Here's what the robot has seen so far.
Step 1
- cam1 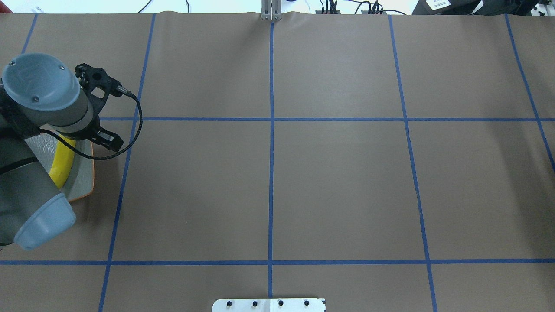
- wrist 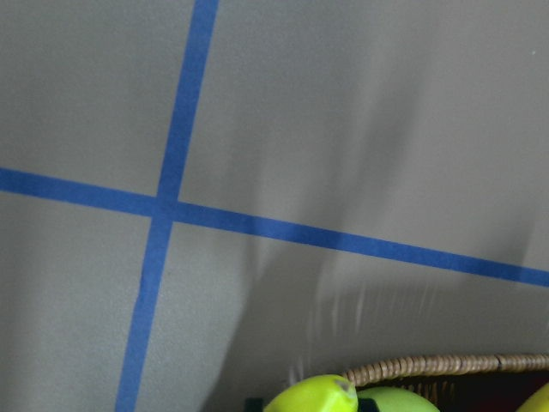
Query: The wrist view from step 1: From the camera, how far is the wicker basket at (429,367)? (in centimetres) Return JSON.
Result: {"answer_cm": 18.7}
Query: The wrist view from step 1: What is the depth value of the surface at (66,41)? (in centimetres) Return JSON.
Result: {"answer_cm": 16.4}
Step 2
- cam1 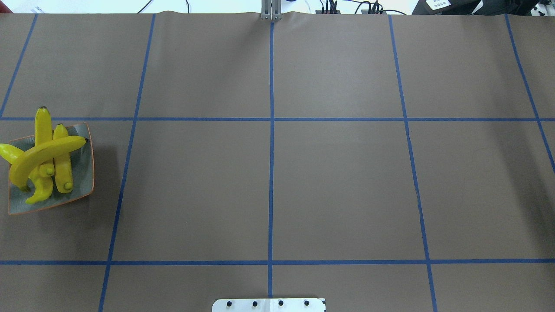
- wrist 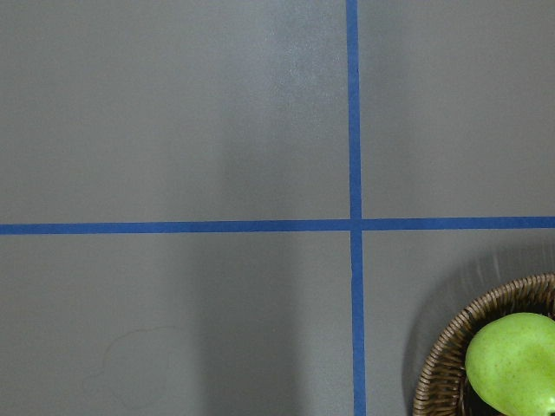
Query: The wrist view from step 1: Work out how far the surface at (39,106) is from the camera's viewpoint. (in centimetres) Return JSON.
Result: {"answer_cm": 16.7}
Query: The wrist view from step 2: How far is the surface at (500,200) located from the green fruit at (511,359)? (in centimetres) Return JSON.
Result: {"answer_cm": 13.5}
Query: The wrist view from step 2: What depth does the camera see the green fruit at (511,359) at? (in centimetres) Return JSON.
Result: {"answer_cm": 27.0}
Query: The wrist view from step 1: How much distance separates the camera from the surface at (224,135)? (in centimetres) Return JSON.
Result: {"answer_cm": 18.6}
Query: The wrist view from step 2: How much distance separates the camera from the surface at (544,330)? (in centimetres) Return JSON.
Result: {"answer_cm": 27.7}
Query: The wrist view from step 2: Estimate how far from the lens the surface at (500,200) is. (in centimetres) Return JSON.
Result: {"answer_cm": 34.1}
